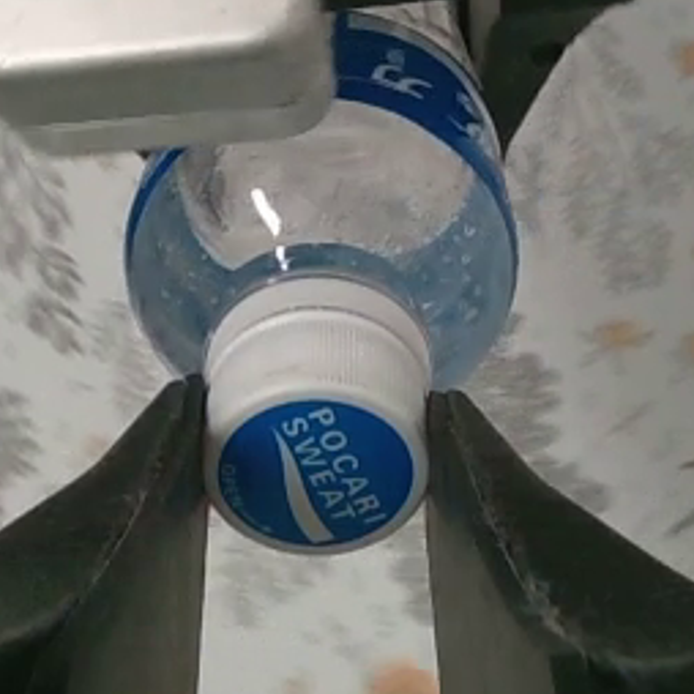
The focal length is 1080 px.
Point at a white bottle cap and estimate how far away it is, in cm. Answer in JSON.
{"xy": [315, 438], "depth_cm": 12.0}
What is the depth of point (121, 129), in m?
0.130
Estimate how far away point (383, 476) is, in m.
0.107
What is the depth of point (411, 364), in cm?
13.9
